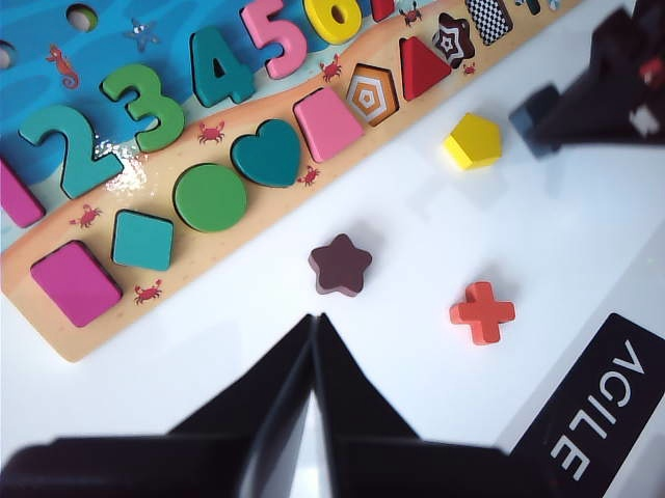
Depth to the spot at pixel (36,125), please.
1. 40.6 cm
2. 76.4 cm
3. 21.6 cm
3
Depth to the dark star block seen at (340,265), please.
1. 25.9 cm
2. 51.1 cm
1
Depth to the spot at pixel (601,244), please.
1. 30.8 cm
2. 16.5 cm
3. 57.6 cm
1
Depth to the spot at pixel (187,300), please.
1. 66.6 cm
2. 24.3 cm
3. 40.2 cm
2
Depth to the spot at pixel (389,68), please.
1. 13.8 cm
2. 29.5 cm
2
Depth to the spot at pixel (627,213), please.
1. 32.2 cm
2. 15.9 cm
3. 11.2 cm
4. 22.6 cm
1
